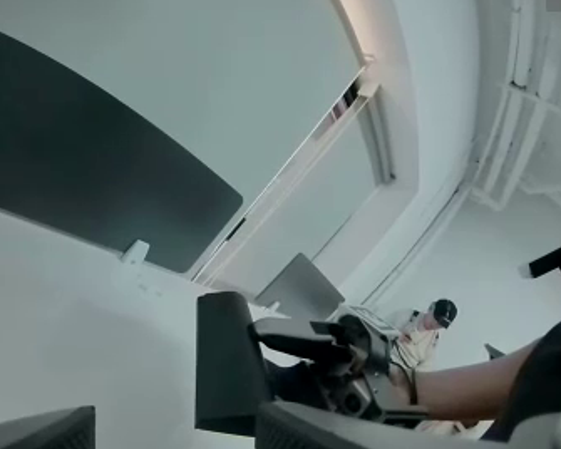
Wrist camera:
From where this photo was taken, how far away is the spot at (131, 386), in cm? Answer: 20.9 cm
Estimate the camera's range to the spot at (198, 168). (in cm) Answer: 46.3 cm
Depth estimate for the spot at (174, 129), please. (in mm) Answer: 574 mm
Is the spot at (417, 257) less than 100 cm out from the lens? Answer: No
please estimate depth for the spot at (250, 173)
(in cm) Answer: 80.9 cm
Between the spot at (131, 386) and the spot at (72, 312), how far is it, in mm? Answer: 124 mm
